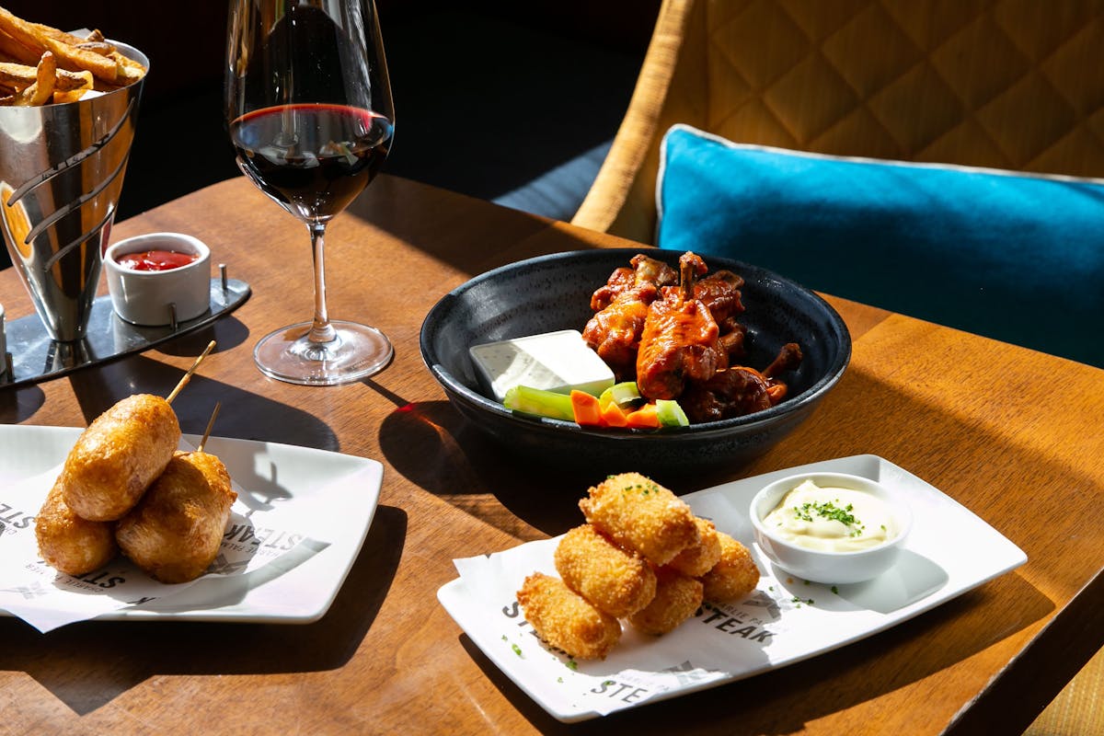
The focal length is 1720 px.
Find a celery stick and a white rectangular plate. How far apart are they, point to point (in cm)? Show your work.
Celery stick: at (539, 403), depth ~ 90.6 cm
White rectangular plate: at (729, 626), depth ~ 79.6 cm
Difference in the image plane ~ 13.5 cm
Depth difference = 90.6 - 79.6 = 11.0 cm
Total distance = sqrt(difference in the image plane**2 + depth difference**2) = sqrt(13.5**2 + 11.0**2) = 17.4 cm
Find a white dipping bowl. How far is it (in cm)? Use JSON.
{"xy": [824, 557], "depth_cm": 80.7}
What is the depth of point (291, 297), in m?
1.139
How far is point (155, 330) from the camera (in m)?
1.089
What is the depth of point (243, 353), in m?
1.058
